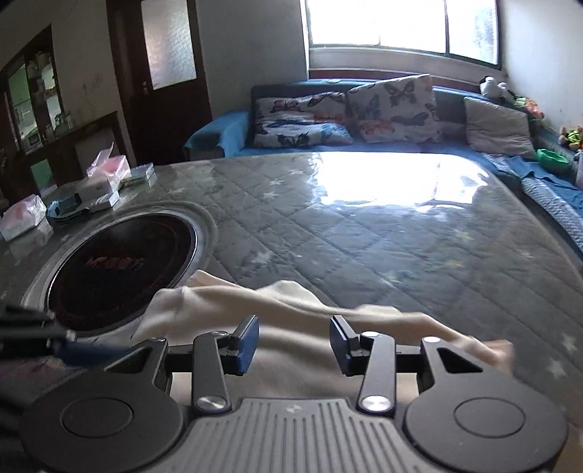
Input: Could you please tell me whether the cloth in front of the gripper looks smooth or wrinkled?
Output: The cloth looks wrinkled, with soft folds and raised edges.
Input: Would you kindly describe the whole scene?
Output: The view looks across a dark grey table in a living area, with a crumpled cream cloth lying near the black gripper. A round dark object with a pale rim sits to the left, along with some small packets near the table's edge. Behind the table there is a blue sofa with patterned cushions beneath a bright window.
Input: How far off is the spot at pixel (x=90, y=210) from whoever took this picture? Roughly is fine.
Output: About 45 cm
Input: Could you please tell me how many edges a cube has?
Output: A cube has twelve edges.
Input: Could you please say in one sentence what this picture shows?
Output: A black gripper is held over a crumpled cream cloth on a dark table, with a blue sofa and windows in the background.
Input: Is the camera more than 100 cm away from the spot at pixel (x=312, y=107)? Reply YES or NO.
Output: YES
Input: Is the spot at pixel (x=449, y=139) nearer than 270 cm to the camera or not? Reply YES or NO.
Output: YES
Input: Find the depth of the cream garment @ (x=233, y=305). Roughly is fine.
Output: About 21 cm
